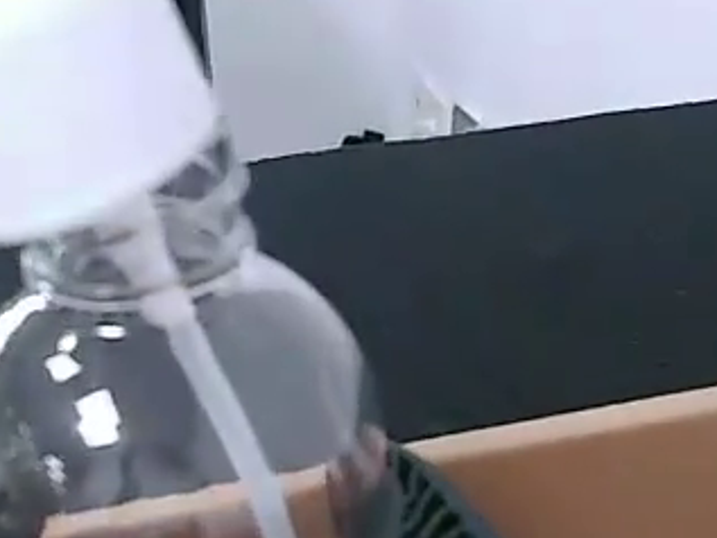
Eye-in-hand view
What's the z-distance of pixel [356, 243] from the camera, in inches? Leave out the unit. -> 10.9
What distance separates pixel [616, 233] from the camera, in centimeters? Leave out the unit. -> 27.4
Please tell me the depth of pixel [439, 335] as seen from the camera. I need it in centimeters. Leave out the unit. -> 24.2
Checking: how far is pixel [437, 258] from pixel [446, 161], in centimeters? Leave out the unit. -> 5.5
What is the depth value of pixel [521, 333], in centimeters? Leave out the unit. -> 24.2
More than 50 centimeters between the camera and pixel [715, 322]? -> No
